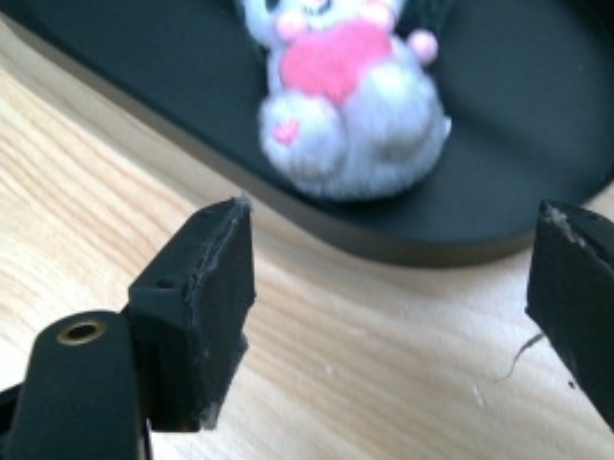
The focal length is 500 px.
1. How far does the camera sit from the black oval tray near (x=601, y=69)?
17.6 centimeters
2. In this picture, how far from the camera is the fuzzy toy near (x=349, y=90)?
13.0 centimeters
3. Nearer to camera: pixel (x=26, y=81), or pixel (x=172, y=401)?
Pixel (x=172, y=401)
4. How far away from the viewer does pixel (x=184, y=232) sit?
9.1 centimeters
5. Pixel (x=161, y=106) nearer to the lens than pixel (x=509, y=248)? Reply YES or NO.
NO
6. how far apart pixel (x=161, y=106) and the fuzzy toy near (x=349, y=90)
9.5 centimeters
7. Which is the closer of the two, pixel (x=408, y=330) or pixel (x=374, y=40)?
Pixel (x=374, y=40)
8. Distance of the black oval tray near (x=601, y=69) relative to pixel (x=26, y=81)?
22.7 centimeters
